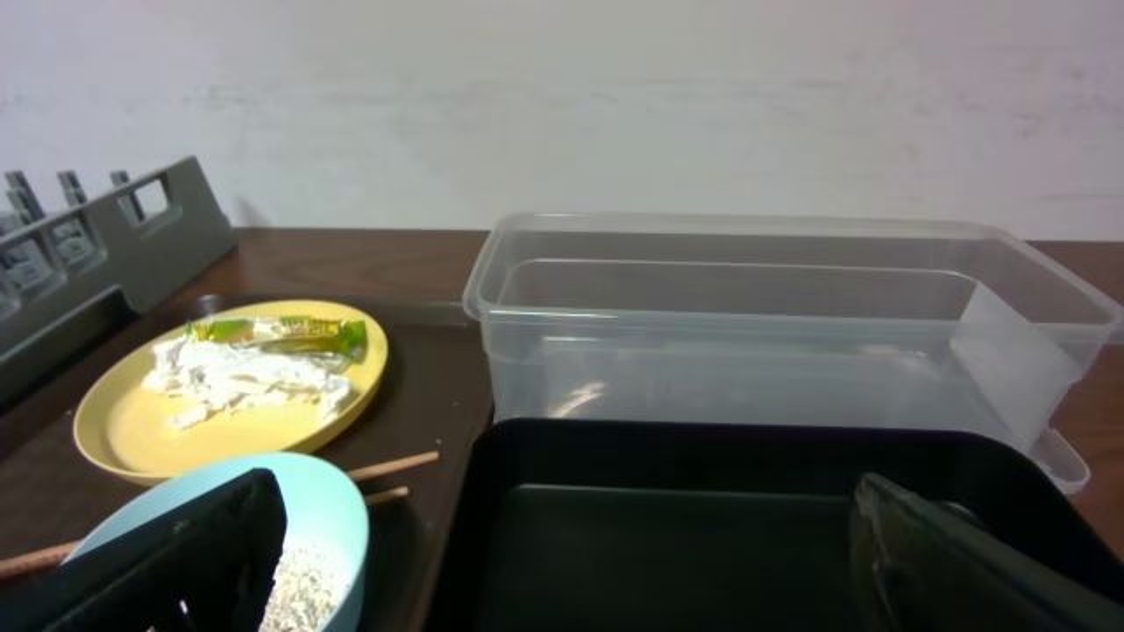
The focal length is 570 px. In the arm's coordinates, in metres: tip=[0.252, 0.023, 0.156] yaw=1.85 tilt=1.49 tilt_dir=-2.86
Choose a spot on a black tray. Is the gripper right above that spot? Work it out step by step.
Black tray: at (638, 525)
Where the gripper would land: below the image
Gap right in the image ≈ 0.030 m
Gap up in the image ≈ 0.134 m
Image right, in the arm's axes = (cos(yaw), sin(yaw)) = (cos(1.85), sin(1.85)) = (-0.276, 0.961)
Image up, in the arm's axes = (-sin(yaw), cos(yaw)) = (-0.961, -0.276)
Move = gap right · image right + gap up · image up = 0.030 · (-0.276, 0.961) + 0.134 · (-0.961, -0.276) = (-0.137, -0.008) m
Goal = tip + move = (0.252, 0.023) + (-0.137, -0.008) = (0.115, 0.015) m
Length of the move = √((-0.137)² + (-0.008)²) = 0.137 m
Lined up (within 0.02 m)? 0.137 ≥ 0.02, so no
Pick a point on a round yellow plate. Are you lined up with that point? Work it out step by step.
Round yellow plate: at (130, 445)
Where the gripper would land: below the image
Gap right in the image ≈ -0.268 m
Gap up in the image ≈ 0.190 m
Image right, in the arm's axes = (cos(yaw), sin(yaw)) = (cos(1.85), sin(1.85)) = (-0.276, 0.961)
Image up, in the arm's axes = (-sin(yaw), cos(yaw)) = (-0.961, -0.276)
Move = gap right · image right + gap up · image up = -0.268 · (-0.276, 0.961) + 0.190 · (-0.961, -0.276) = (-0.109, -0.310) m
Goal = tip + move = (0.252, 0.023) + (-0.109, -0.310) = (0.143, -0.287) m
Length of the move = √((-0.109)² + (-0.310)²) = 0.329 m
Lined up (within 0.02 m)? 0.329 ≥ 0.02, so no
